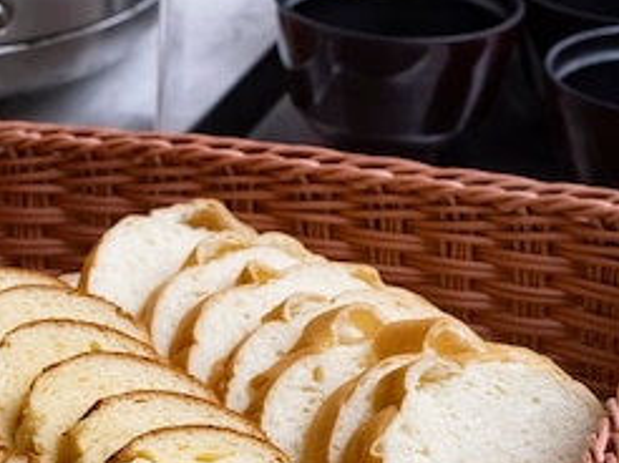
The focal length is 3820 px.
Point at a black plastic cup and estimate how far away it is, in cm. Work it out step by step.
Location: (393, 49)
Edges: (280, 51), (514, 49)
Apparent size = √((514 − 280)² + (51 − 49)²) = 234 px
True size ≈ 9.9 cm
Distance from the camera = focal length × true size / apparent size = 3820 × 9.9 / 234 = 161.6 cm
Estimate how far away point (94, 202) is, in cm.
149.8
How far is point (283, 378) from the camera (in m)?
1.40
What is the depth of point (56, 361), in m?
1.38
